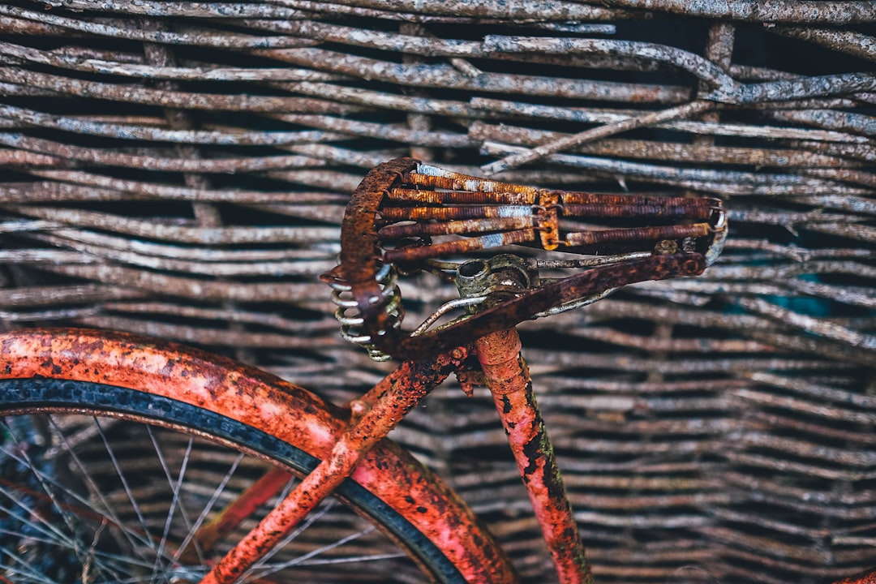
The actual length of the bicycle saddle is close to 274 mm.
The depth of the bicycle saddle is 495 mm.
